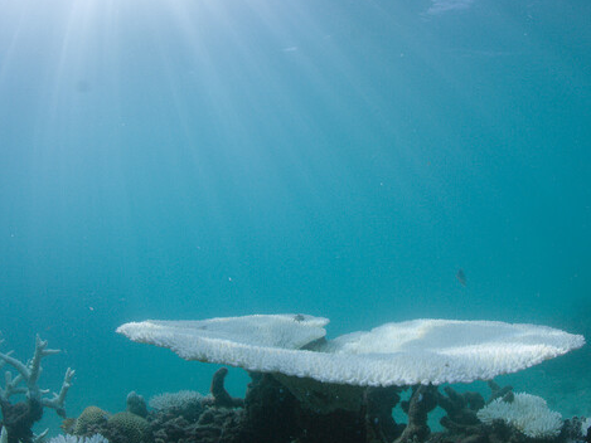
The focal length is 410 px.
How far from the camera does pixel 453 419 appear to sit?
13.4ft

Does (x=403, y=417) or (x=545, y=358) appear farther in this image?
(x=403, y=417)

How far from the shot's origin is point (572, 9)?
25073mm

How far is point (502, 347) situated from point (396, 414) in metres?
20.1

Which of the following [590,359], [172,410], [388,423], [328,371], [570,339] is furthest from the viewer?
[590,359]

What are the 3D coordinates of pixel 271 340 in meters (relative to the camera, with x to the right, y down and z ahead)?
(-0.21, 1.09, 3.81)

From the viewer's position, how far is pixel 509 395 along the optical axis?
4.01 meters

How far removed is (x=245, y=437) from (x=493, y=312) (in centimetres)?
5413

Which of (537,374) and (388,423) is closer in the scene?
(388,423)

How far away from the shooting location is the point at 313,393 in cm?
309

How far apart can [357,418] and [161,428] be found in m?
2.28

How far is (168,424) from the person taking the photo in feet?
12.8

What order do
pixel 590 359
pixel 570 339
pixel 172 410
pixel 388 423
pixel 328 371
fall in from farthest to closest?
1. pixel 590 359
2. pixel 172 410
3. pixel 388 423
4. pixel 570 339
5. pixel 328 371

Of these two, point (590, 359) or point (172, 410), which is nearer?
point (172, 410)

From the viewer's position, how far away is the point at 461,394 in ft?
14.8

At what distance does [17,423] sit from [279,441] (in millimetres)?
4176

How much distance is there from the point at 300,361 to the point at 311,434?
37.8 inches

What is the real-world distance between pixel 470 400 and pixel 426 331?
1.13 metres

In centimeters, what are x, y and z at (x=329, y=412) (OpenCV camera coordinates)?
(26, 144, 312)

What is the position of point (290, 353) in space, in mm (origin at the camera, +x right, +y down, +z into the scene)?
(-30, 875, 2751)

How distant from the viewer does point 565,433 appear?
3.36 meters

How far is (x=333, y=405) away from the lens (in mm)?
3100

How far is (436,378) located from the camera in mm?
2360
